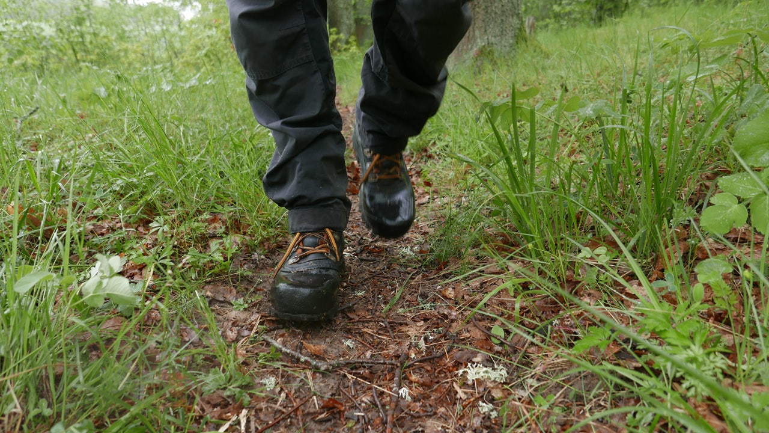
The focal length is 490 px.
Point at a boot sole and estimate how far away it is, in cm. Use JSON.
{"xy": [304, 317], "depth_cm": 78.2}
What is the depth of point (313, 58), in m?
0.855
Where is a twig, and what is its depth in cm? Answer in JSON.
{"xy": [323, 363], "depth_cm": 71.8}
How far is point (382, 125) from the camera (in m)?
1.002
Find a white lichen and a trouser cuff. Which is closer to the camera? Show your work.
White lichen: pixel (485, 373), depth ≈ 67.2 cm
Trouser cuff: pixel (317, 219), depth ≈ 87.4 cm
Compare the depths: 67.2 < 87.4
Closer to the camera: white lichen
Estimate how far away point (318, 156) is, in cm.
87.5
